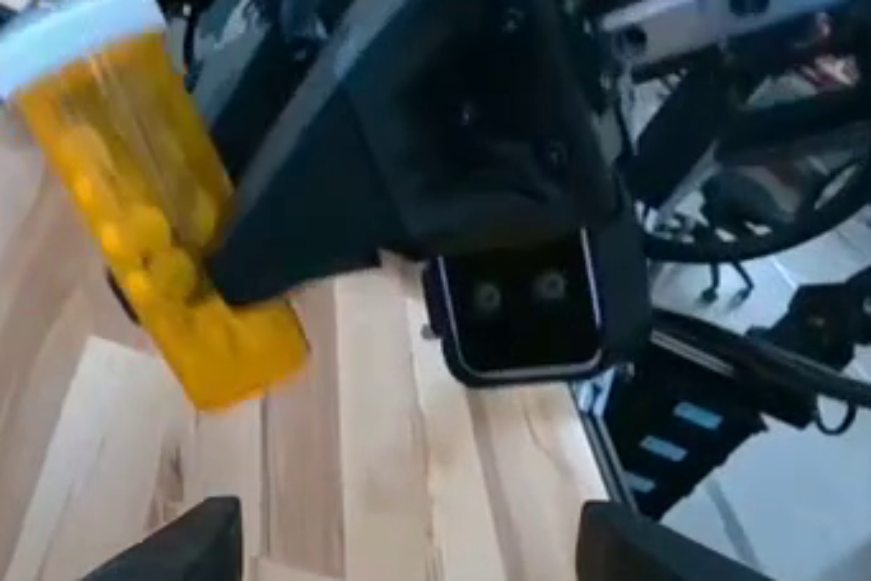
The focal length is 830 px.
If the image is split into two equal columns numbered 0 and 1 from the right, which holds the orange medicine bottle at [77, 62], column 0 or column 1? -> column 1
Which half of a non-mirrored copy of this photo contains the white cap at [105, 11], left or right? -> left
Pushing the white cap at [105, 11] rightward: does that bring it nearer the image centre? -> yes
